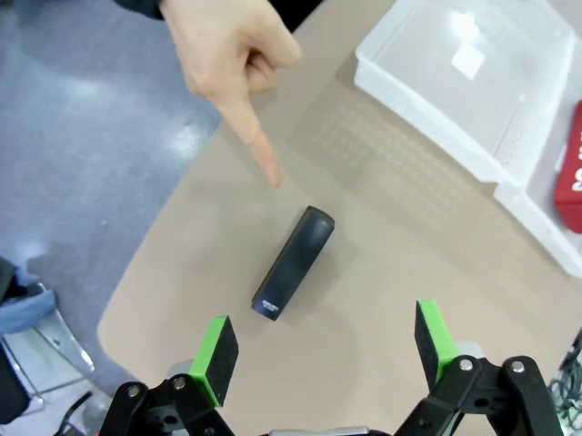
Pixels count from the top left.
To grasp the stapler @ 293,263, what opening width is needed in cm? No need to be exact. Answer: 3
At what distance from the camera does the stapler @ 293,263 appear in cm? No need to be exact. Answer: 30
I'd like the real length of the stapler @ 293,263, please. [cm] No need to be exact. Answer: 11
